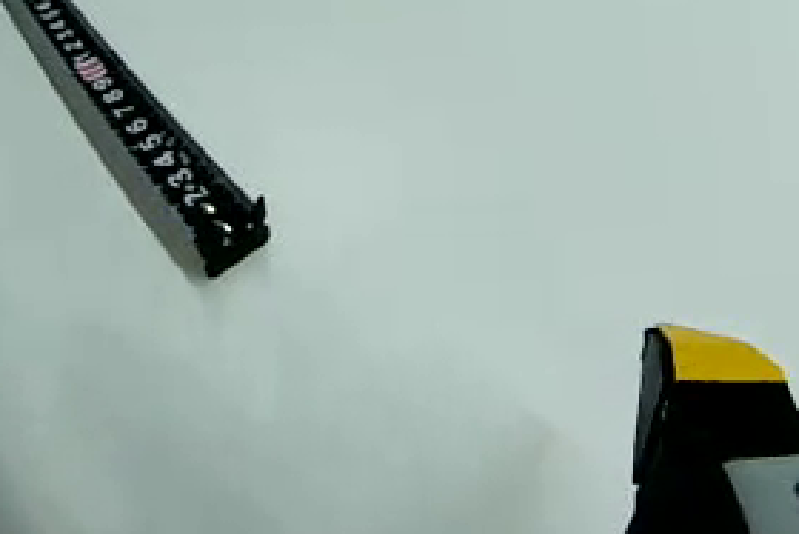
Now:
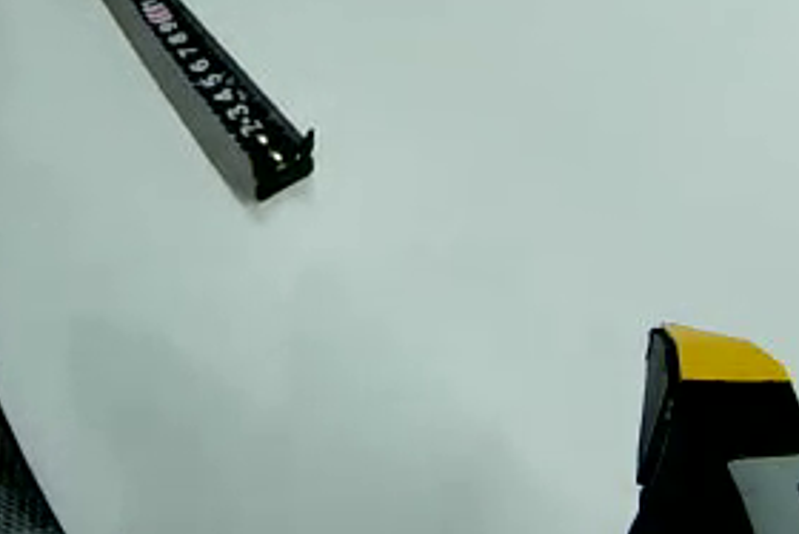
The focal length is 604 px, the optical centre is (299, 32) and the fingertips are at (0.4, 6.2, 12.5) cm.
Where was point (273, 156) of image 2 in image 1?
[222, 227]
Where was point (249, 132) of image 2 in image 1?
[194, 201]
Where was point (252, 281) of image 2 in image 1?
[210, 353]
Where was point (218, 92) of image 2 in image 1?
[158, 156]
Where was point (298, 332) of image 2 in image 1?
[264, 393]
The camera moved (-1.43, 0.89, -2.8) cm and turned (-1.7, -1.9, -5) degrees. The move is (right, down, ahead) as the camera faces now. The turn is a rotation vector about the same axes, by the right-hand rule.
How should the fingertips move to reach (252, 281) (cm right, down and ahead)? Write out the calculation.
Match in image 1: (210, 353)
Lens distortion: too large to triangulate
Depth ≈ 19.2 cm
Right of the camera ≈ -1.6 cm
Down from the camera ≈ 8.4 cm
Offset = (right, down, depth) - fingertips = (-1.6, 8.4, 19.2) - (0.4, 6.2, 12.5) = (-2.0, 2.2, 6.7) cm
Between the fingers? no
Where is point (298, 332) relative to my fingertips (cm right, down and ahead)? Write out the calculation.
Match in image 1: (264, 393)
Lens distortion: too large to triangulate
Depth ≈ 17.9 cm
Right of the camera ≈ -0.1 cm
Down from the camera ≈ 9.7 cm
Offset = (right, down, depth) - fingertips = (-0.1, 9.7, 17.9) - (0.4, 6.2, 12.5) = (-0.5, 3.5, 5.4) cm
Between the fingers? no
